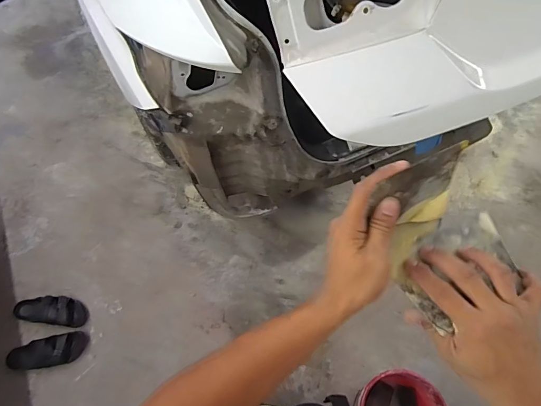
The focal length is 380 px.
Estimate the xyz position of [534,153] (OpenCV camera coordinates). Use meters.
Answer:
(1.291, -0.240, 1.823)

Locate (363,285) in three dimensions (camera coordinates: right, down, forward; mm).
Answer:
(87, 77, 347)

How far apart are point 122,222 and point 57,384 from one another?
70.7 centimetres

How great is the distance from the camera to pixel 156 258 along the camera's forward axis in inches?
66.77

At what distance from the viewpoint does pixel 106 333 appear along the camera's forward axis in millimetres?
1573

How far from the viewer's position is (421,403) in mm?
1276

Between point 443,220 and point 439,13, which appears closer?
point 443,220

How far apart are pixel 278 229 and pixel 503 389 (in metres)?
1.471

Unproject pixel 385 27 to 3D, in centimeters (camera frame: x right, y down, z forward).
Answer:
(17.3, -26.5, 56.9)

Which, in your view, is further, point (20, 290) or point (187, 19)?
point (20, 290)

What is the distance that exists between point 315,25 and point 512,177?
159.3 centimetres

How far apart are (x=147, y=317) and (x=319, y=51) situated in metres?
1.386

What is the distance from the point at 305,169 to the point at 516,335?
72.7 centimetres

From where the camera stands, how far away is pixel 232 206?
1.400 m

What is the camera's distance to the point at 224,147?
0.970 m

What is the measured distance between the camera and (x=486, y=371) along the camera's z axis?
0.329 meters

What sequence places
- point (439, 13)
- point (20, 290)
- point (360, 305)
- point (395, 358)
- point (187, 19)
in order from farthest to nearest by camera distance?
1. point (20, 290)
2. point (395, 358)
3. point (187, 19)
4. point (439, 13)
5. point (360, 305)

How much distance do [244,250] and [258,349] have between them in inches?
51.78

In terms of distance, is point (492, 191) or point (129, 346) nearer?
point (129, 346)

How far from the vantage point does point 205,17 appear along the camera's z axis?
665mm

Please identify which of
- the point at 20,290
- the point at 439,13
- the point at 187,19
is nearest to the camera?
the point at 439,13

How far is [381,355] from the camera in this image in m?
1.466

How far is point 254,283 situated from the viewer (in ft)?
5.443
